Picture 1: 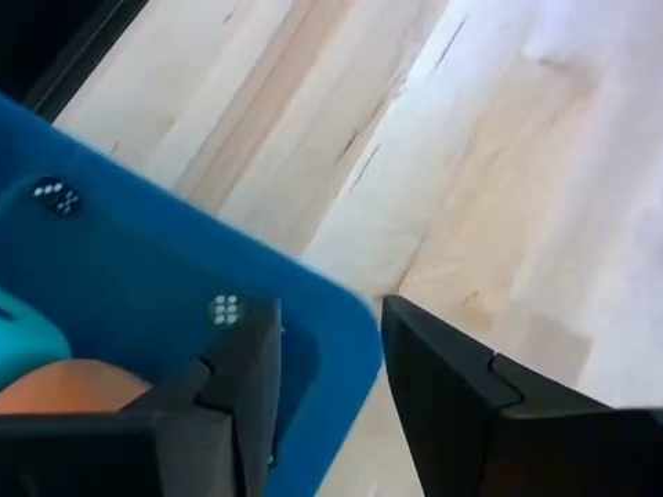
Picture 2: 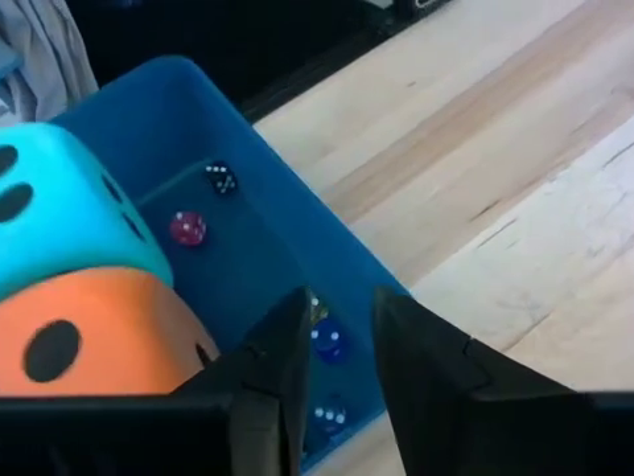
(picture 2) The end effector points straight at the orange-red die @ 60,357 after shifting 8 cm left and 2 cm down.
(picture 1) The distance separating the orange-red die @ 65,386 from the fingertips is 8 cm.
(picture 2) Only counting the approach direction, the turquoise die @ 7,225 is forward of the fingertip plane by 4 cm.
